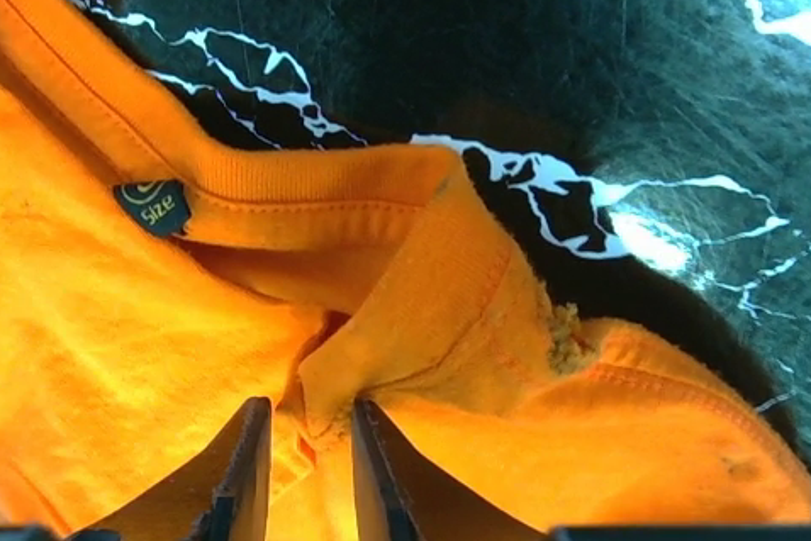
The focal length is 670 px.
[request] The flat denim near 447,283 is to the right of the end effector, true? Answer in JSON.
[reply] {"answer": null}
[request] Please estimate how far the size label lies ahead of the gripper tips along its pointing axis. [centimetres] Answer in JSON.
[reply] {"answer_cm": 2.9}
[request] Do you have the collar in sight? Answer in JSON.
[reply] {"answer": true}
